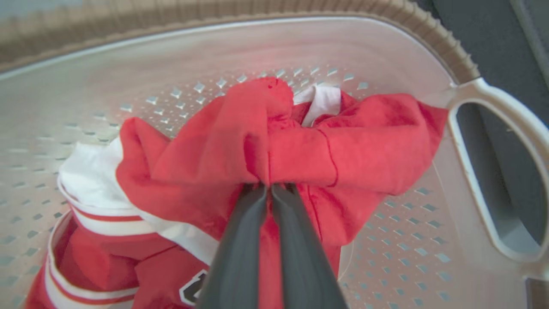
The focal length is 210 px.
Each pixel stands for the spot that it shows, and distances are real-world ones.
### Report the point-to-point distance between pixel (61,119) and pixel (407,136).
17.2 cm

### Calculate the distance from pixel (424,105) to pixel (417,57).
Somewhere around 2.8 cm.

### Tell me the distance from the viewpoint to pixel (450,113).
The camera is 11.6 cm from pixel (450,113).

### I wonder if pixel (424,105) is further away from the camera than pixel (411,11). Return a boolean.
true

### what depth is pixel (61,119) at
Roughly 9.7 cm from the viewpoint.

